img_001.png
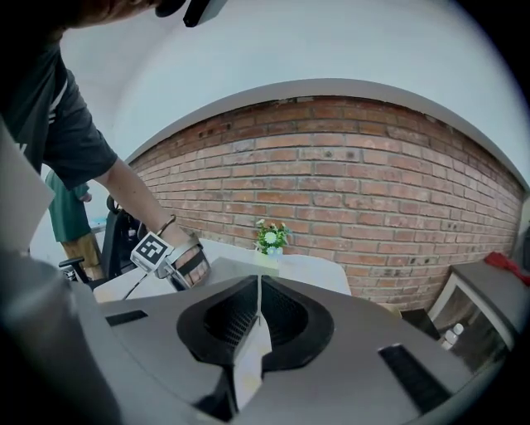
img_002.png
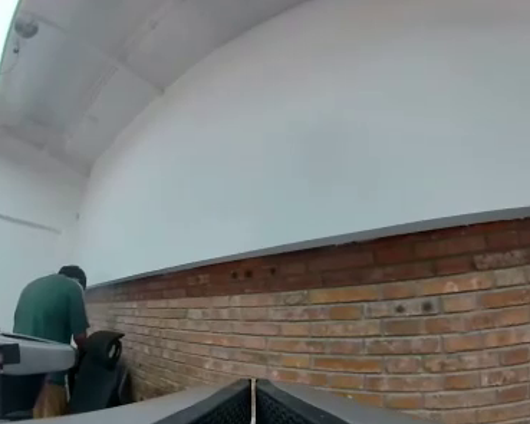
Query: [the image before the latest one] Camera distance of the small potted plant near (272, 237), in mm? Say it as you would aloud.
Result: three hundred ninety-six millimetres
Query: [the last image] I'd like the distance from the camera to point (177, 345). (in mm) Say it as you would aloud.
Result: nine hundred eighty-four millimetres
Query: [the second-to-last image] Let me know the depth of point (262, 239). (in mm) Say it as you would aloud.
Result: four hundred sixty-six millimetres
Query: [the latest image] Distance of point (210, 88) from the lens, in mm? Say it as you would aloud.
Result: one thousand four hundred two millimetres
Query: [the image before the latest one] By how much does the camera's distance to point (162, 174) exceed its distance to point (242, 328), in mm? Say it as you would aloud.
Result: seven hundred fifty millimetres
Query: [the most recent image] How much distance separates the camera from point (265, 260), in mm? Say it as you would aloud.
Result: eight hundred ninety-seven millimetres
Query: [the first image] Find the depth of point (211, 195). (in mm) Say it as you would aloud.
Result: six hundred sixty-three millimetres
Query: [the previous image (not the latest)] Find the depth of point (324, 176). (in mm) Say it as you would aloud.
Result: four hundred forty-nine millimetres
